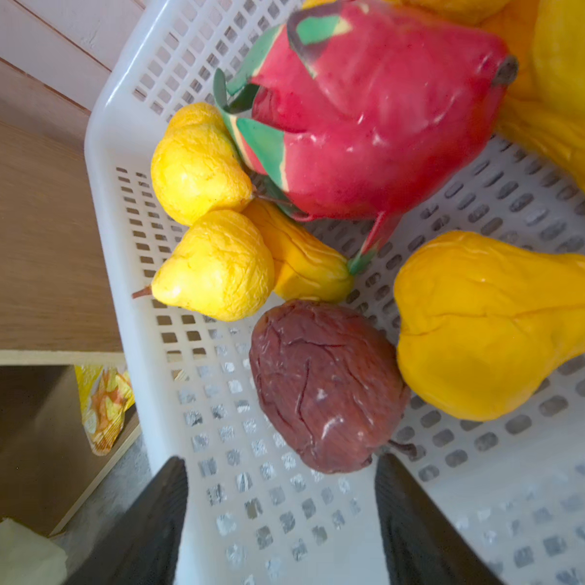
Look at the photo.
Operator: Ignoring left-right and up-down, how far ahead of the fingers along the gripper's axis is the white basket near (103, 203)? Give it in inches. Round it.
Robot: 6
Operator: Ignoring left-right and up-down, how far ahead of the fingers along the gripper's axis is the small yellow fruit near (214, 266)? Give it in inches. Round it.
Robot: 3
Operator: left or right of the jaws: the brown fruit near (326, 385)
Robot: right
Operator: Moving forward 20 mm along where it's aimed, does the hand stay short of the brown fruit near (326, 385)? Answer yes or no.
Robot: yes
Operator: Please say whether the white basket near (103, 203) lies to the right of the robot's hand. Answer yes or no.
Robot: no
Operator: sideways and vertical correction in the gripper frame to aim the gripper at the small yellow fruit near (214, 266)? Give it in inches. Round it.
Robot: 1 left, 1 up
